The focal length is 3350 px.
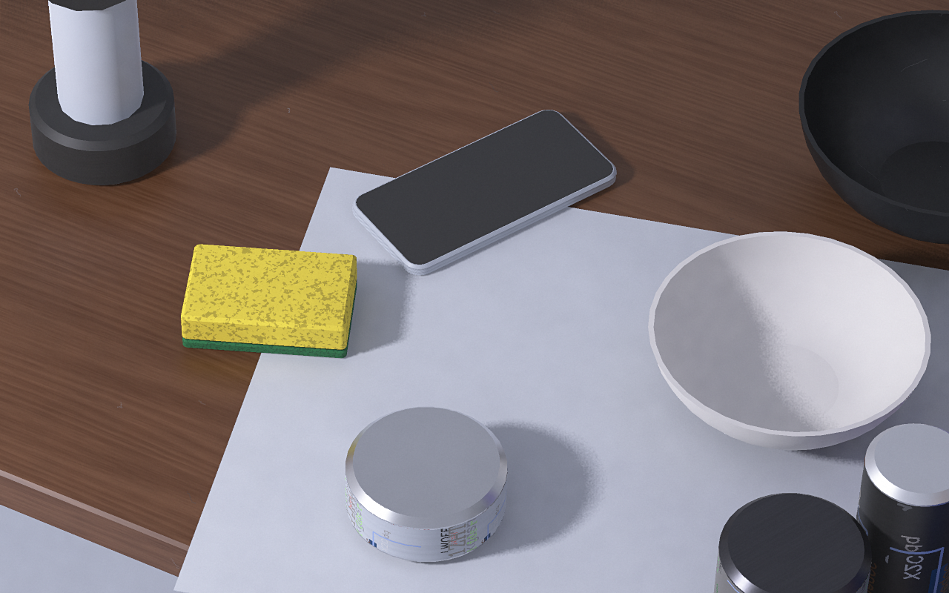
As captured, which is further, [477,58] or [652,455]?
[477,58]

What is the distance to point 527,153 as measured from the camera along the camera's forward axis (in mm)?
1955

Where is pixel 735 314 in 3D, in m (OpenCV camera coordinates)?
(0.145, 0.010, 1.862)

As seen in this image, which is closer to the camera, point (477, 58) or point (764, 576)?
point (764, 576)

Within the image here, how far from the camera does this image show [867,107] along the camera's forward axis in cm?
197.3

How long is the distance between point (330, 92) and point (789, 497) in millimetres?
488

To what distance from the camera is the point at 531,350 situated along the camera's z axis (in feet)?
6.093

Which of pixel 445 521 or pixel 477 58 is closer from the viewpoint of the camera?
pixel 445 521

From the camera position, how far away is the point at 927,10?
1.969 meters

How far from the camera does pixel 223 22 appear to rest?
6.710 ft

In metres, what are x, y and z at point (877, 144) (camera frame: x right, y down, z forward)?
(0.237, -0.090, 1.969)

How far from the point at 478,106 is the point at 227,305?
0.237 m

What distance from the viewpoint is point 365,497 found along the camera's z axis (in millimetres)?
1736

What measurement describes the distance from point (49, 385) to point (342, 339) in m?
0.163

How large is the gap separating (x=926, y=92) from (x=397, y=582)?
0.476m

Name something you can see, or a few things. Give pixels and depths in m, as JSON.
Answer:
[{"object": "phone", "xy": [483, 192], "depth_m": 1.932}, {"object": "bowl", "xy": [789, 339], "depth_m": 1.860}]

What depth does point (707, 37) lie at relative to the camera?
2042 mm

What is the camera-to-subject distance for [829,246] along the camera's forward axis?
1855 millimetres
